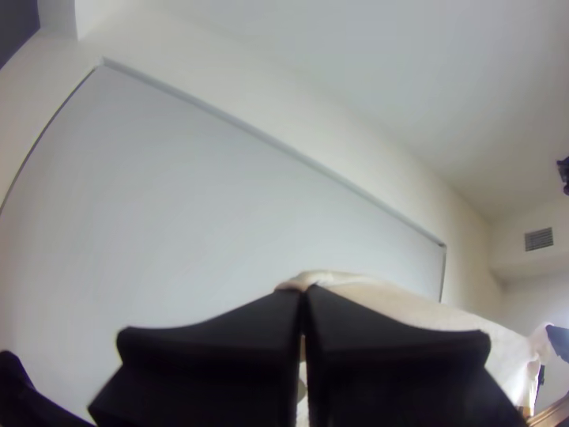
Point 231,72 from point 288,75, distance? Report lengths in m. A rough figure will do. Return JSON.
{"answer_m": 0.26}
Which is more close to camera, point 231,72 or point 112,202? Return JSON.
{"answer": "point 112,202"}
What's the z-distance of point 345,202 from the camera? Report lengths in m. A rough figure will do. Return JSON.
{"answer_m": 1.06}
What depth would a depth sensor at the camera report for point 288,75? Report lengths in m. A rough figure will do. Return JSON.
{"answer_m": 1.10}
